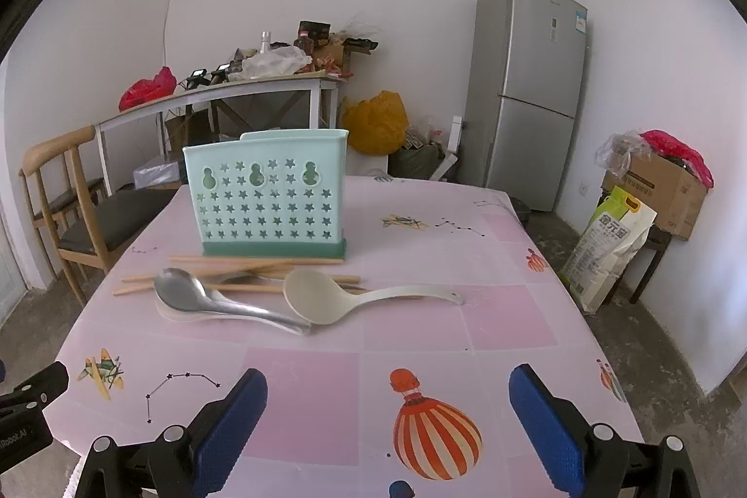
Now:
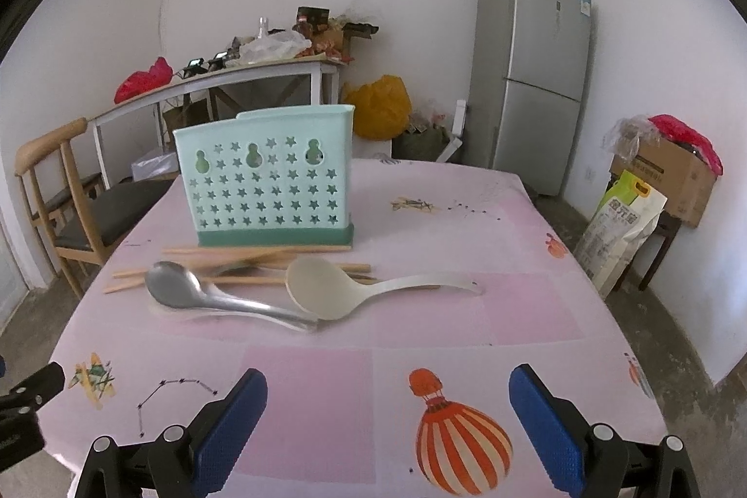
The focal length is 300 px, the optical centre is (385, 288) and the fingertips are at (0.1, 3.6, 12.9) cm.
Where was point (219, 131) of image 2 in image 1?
[225, 150]
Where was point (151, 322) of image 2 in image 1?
[159, 323]
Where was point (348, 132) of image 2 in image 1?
[342, 156]
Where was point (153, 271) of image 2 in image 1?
[163, 277]
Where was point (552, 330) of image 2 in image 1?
[526, 337]
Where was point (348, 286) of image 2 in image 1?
[339, 296]
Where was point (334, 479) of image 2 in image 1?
[322, 461]
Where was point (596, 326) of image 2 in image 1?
[571, 334]
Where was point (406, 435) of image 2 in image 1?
[386, 426]
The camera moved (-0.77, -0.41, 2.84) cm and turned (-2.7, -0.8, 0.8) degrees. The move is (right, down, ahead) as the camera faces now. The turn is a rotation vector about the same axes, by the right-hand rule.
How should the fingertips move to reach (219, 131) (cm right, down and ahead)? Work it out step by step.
In image 1: (225, 150)
Lens distortion: too large to triangulate
Estimated depth ≈ 21.8 cm
Right of the camera ≈ -15.3 cm
Down from the camera ≈ -14.5 cm
Offset = (right, down, depth) − fingertips = (-15.3, -14.5, 21.8) − (0.1, 3.6, 12.9) = (-15.4, -18.1, 8.9) cm
Between the fingers? no
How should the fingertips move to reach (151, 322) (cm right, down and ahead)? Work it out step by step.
In image 1: (159, 323)
Lens distortion: too large to triangulate
Estimated depth ≈ 21.0 cm
Right of the camera ≈ -21.2 cm
Down from the camera ≈ 3.1 cm
Offset = (right, down, depth) − fingertips = (-21.2, 3.1, 21.0) − (0.1, 3.6, 12.9) = (-21.3, -0.5, 8.1) cm
Between the fingers? no
